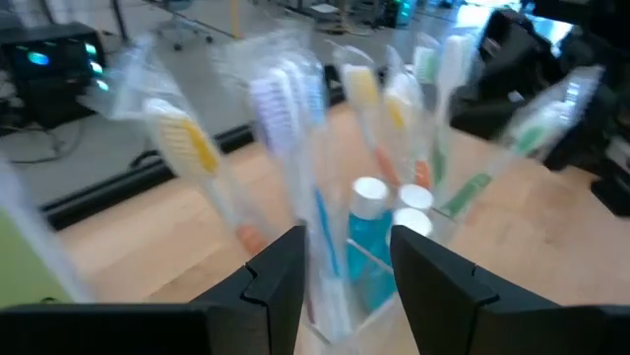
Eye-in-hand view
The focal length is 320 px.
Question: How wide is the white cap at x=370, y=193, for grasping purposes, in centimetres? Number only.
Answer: 2.1

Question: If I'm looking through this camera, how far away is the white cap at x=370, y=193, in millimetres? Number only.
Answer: 204

